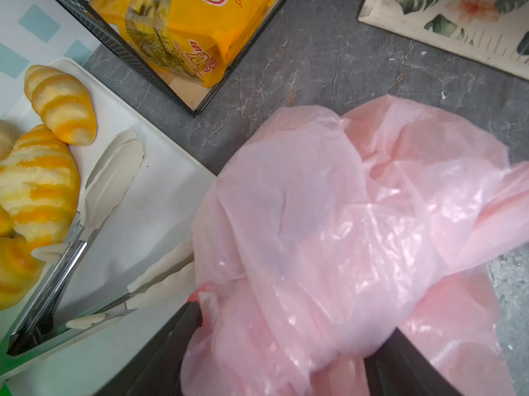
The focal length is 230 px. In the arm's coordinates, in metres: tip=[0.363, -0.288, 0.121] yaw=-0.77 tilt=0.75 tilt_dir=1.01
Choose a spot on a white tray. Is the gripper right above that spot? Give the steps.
White tray: pixel (146, 226)
Going straight down, the gripper lands at: (301, 283)
Gap right in the image ~ -0.160 m
Gap up in the image ~ 0.051 m
Image right, in the arm's axes = (cos(yaw), sin(yaw)) = (cos(-0.77), sin(-0.77)) = (0.718, -0.696)
Image up, in the arm's axes = (-sin(yaw), cos(yaw)) = (0.696, 0.718)
Move = gap right * image right + gap up * image up = -0.160 * (0.718, -0.696) + 0.051 * (0.696, 0.718) = (-0.079, 0.148) m
Target = tip + move = (0.363, -0.288) + (-0.079, 0.148) = (0.284, -0.140) m
Distance to move = sqrt((-0.079)**2 + 0.148**2) = 0.168 m
Lined up (within 0.02 m)? 0.168 >= 0.02, so no
